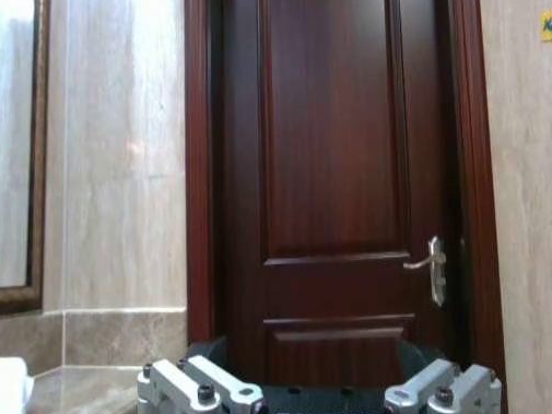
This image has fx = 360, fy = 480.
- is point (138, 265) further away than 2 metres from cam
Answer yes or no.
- no
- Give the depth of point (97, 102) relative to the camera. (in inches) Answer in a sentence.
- The camera is separated from point (97, 102) by 43.8 inches.
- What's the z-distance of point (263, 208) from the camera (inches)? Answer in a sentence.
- Relative to the camera, point (263, 208) sits at a depth of 42.6 inches.
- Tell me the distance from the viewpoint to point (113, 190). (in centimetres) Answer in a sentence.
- Point (113, 190) appears at a camera distance of 107.0 centimetres.
